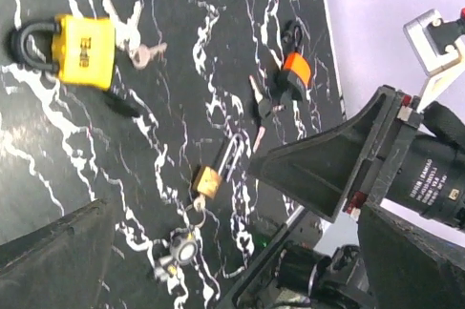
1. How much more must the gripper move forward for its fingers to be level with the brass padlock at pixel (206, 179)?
6.7 inches
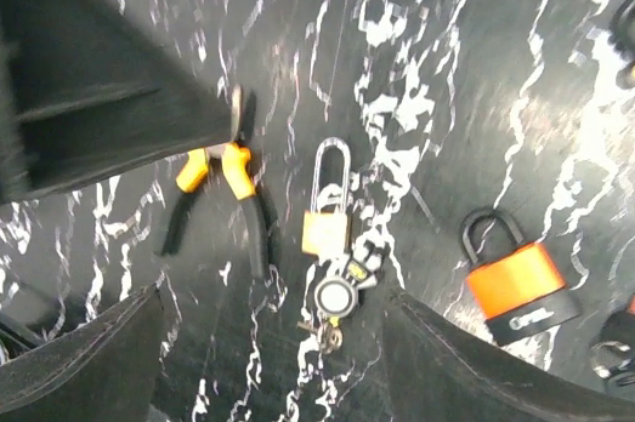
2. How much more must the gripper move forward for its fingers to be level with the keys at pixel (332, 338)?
3.4 inches
